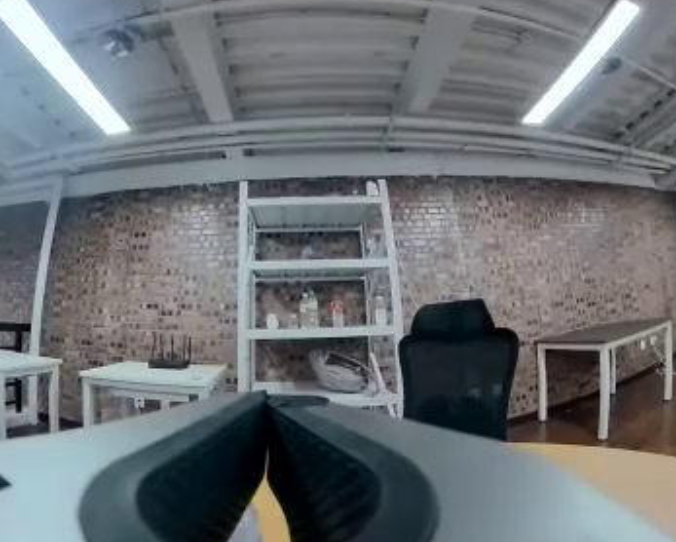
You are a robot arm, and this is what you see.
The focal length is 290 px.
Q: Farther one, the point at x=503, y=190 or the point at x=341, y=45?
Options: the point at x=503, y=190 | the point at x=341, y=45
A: the point at x=503, y=190
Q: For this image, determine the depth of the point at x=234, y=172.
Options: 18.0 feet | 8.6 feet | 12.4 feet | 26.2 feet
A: 8.6 feet
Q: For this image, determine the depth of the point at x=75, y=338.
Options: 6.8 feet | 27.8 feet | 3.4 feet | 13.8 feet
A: 6.8 feet
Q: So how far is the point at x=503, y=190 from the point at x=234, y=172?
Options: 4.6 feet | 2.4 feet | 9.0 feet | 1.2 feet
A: 9.0 feet
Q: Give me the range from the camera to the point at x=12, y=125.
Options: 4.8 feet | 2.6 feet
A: 4.8 feet
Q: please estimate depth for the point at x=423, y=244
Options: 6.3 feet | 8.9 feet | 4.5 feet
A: 8.9 feet
